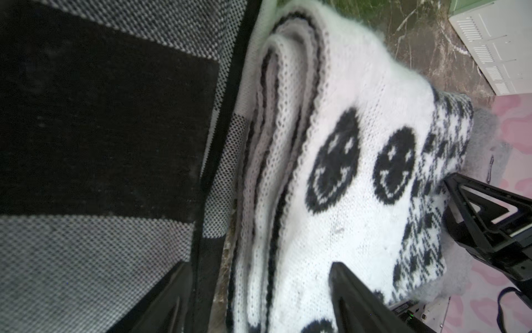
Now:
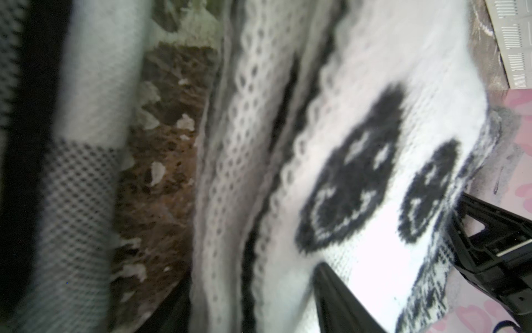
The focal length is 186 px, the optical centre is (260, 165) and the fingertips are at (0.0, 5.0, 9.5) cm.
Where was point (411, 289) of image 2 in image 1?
[401, 243]
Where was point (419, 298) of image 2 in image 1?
[414, 255]
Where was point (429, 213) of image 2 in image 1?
[401, 181]
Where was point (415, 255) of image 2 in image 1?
[397, 214]
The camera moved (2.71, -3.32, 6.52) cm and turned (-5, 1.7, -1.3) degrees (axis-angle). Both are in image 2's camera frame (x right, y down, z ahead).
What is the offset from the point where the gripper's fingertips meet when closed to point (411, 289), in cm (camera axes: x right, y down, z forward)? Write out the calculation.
Same point in image 1: (401, 243)
Lens distortion: small
Corrected for the turn = (401, 243) rotated by (5, -1.7, 1.3) degrees = (387, 226)
Shift in y = 226 - 289 = -63 px
Pixels from centre = 226 - 165 = 61 px
Depth = (focal length * move down - pixels from centre * move ahead) / shift = (186 * (-3.32) - 61 * 6.52) / (-63) = (-617.52 - 397.72) / (-63) = -1015.24 / (-63) = 16.1 cm
Right of the camera ~ 13.1 cm
Down from the camera ~ 10.0 cm
From the fingertips = (right, down, depth) - fingertips = (13.1, 10.0, 16.1) - (0.0, 5.0, 9.5) = (13.1, 5.0, 6.6) cm
Would the fingertips close on that exact spot? no
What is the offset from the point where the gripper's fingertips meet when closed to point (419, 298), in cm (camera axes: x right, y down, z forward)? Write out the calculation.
Same point in image 1: (414, 255)
Lens distortion: small
Corrected for the turn = (414, 255) rotated by (5, -1.7, 1.3) degrees = (398, 237)
Shift in y = 237 - 298 = -61 px
Pixels from centre = 237 - 165 = 72 px
Depth = (focal length * move down - pixels from centre * move ahead) / shift = (186 * (-3.32) - 72 * 6.52) / (-61) = (-617.52 - 469.44) / (-61) = -1086.96 / (-61) = 17.8 cm
Right of the camera ~ 15.2 cm
Down from the camera ~ 11.9 cm
From the fingertips = (right, down, depth) - fingertips = (15.2, 11.9, 17.8) - (0.0, 5.0, 9.5) = (15.2, 6.9, 8.3) cm
Would the fingertips close on that exact spot? no
